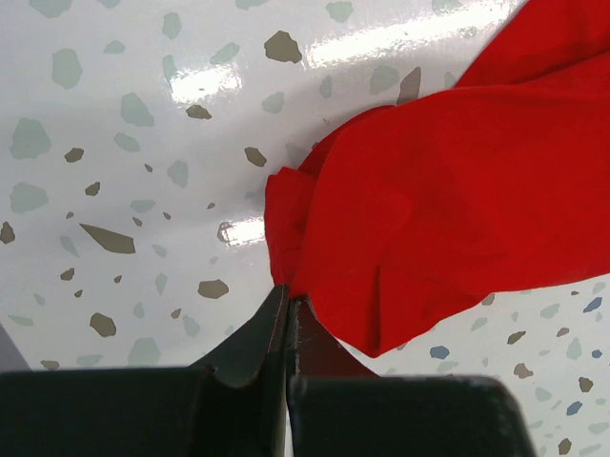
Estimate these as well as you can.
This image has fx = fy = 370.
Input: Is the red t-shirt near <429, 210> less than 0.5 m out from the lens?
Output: Yes
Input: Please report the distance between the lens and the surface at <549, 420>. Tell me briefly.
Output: Looking through the camera, the surface at <549, 420> is about 0.317 m away.
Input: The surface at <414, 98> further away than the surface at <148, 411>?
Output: Yes
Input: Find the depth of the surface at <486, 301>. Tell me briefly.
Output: The surface at <486, 301> lies at roughly 0.265 m from the camera.
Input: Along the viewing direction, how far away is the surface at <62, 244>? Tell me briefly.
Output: The range from the camera to the surface at <62, 244> is 0.218 m.
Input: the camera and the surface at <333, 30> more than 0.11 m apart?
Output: Yes
